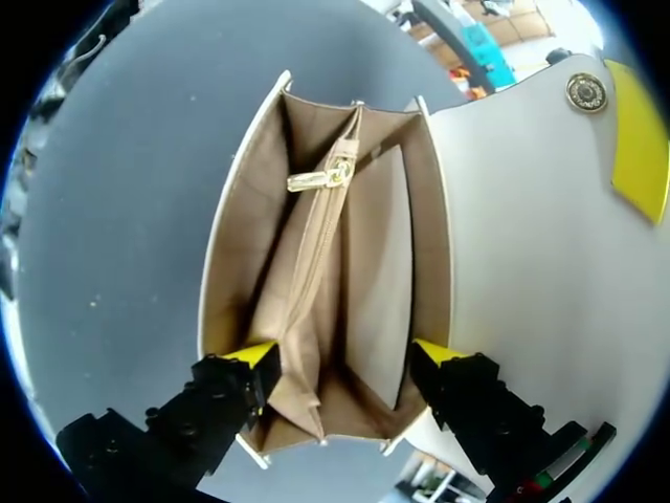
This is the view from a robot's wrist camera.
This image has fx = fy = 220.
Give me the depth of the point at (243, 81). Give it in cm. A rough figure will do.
It's 14 cm away.
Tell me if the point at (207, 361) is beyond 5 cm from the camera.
Yes.
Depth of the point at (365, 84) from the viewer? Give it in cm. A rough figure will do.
Approximately 23 cm.
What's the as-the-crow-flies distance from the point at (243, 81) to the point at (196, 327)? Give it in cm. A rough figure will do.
approx 23 cm
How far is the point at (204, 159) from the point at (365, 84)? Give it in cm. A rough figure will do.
Straight line: 23 cm.
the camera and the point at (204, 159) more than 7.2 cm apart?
Yes.
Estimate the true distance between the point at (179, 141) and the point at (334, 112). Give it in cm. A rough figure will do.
About 14 cm.
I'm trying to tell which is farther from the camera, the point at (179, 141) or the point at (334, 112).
The point at (179, 141) is further away.
